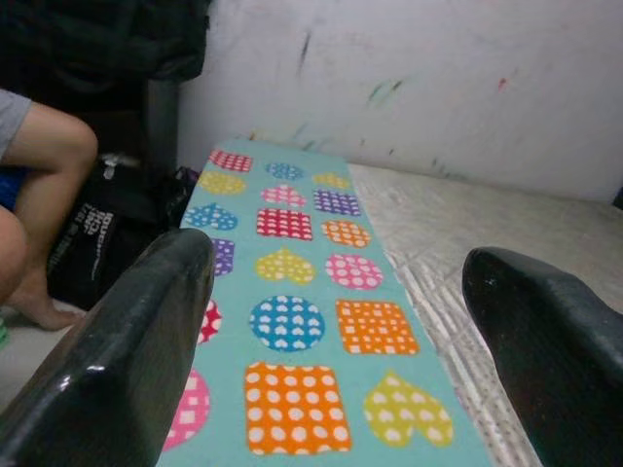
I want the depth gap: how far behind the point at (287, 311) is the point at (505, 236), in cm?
50.4
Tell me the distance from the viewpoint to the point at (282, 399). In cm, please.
55.0
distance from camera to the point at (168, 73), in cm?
98.5
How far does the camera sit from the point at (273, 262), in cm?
83.4
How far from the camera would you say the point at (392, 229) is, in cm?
108.6
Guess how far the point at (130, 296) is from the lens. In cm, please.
6.6
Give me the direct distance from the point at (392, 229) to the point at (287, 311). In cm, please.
48.1
